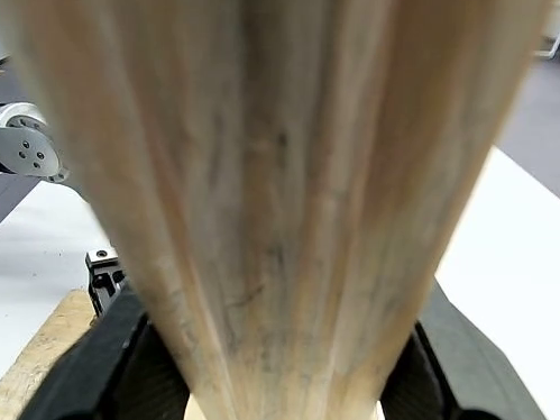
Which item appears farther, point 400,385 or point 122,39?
point 400,385

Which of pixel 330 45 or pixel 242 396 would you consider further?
pixel 242 396

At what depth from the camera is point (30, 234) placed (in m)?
0.371

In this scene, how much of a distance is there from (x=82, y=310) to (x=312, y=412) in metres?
0.274

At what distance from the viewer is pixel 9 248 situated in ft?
1.152

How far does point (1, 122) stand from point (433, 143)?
1.128 feet

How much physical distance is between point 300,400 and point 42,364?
0.865ft

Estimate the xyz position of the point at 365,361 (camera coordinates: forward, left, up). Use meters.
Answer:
(0.059, -0.015, -0.027)

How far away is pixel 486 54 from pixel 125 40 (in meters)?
0.039

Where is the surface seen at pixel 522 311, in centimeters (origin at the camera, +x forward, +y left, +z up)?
(28.6, -20.4, -8.6)

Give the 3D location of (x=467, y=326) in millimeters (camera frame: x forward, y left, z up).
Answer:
(61, -34, -21)

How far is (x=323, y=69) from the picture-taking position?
0.125 feet

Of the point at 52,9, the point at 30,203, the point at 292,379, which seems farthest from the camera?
the point at 30,203

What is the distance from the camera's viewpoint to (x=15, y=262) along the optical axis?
0.335 m

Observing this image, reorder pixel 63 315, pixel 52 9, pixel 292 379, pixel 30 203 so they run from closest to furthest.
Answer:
pixel 52 9
pixel 292 379
pixel 63 315
pixel 30 203

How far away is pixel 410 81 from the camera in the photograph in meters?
0.039

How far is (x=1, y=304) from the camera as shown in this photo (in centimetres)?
29.3

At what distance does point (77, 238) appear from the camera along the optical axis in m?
0.365

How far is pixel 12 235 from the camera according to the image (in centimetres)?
37.1

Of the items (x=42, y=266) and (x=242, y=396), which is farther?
(x=42, y=266)

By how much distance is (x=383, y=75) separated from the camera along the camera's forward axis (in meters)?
0.039

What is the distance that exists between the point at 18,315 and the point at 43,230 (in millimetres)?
121

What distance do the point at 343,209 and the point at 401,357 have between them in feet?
0.114
